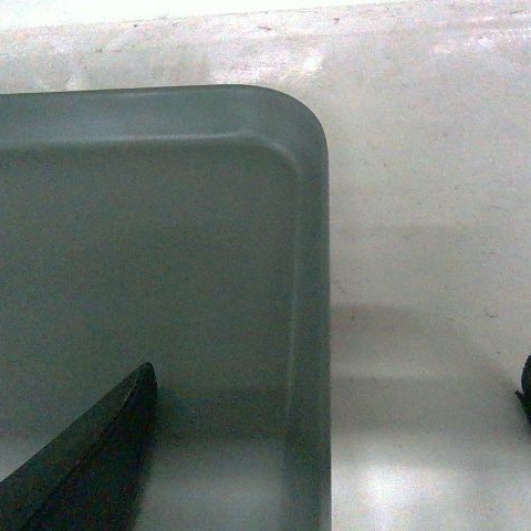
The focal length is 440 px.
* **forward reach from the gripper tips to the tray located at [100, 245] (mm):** 45
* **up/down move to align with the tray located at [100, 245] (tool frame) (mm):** 10 up
